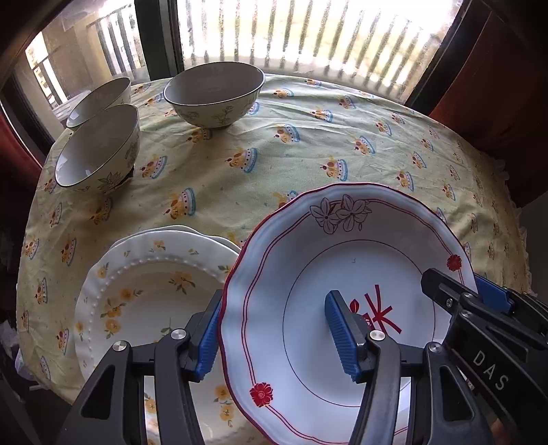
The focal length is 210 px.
**Question:** Which one is farther, camera-wise: the spot at x=391, y=332 or the spot at x=184, y=174?
**Answer:** spot at x=184, y=174

**Question:** Which one is farther, camera-wise: the spot at x=324, y=71 or the spot at x=247, y=183?
**Answer:** spot at x=324, y=71

**Question:** Which one is farther, camera-wise: the spot at x=170, y=341 or the spot at x=323, y=270?
**Answer:** spot at x=323, y=270

**Question:** what is distance of the spot at x=243, y=277 to the camera
(in centimetres) Number only.
**Answer:** 10.4

**Question:** If you stretched a string from the spot at x=243, y=277 straight to the spot at x=184, y=174, how long would it be, in centimetres? Number only.
**Answer:** 17.6

**Question:** How far is the spot at x=247, y=183 from the spot at x=323, y=270, in centimetres? Number only.
**Answer:** 14.0

